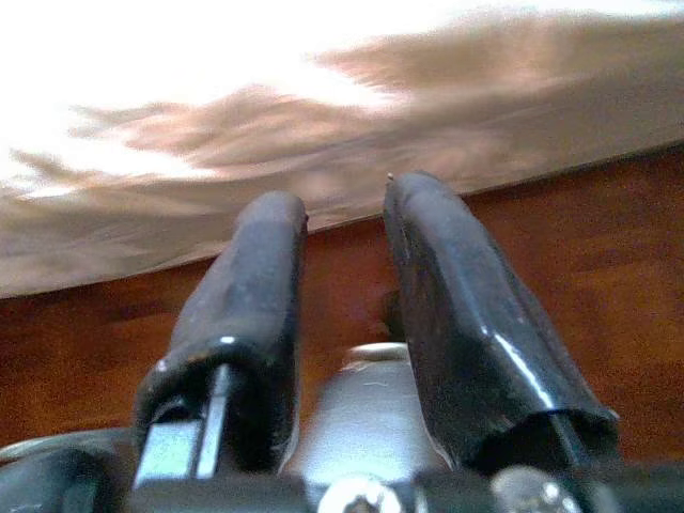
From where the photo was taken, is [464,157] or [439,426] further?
[464,157]

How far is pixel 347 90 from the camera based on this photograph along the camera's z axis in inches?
11.22

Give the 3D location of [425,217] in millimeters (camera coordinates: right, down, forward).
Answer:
(15, -6, 72)

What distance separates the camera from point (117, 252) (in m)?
0.420

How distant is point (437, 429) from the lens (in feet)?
0.233

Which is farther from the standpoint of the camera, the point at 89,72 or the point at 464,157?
the point at 464,157

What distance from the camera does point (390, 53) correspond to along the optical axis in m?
0.272

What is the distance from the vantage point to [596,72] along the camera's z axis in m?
0.282

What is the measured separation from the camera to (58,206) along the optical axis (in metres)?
0.326

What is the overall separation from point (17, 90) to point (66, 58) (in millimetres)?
43

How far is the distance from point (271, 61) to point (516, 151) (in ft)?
0.764

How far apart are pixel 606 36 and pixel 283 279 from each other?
30.3 centimetres

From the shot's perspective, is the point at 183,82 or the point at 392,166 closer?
the point at 183,82

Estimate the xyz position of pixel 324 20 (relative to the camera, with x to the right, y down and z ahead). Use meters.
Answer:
(-0.009, -0.150, 0.272)

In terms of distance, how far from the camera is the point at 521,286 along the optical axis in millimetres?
63

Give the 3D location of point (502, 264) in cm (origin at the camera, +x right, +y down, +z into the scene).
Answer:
(2.5, 0.2, 6.4)

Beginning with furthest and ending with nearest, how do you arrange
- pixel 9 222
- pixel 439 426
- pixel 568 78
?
pixel 9 222
pixel 568 78
pixel 439 426

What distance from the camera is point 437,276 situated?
0.064 meters

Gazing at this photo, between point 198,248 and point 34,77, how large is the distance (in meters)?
0.202

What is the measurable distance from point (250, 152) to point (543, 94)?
0.693 ft

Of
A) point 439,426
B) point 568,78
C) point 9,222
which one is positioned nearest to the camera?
point 439,426

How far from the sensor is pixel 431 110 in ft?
0.974

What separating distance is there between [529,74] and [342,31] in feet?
0.416
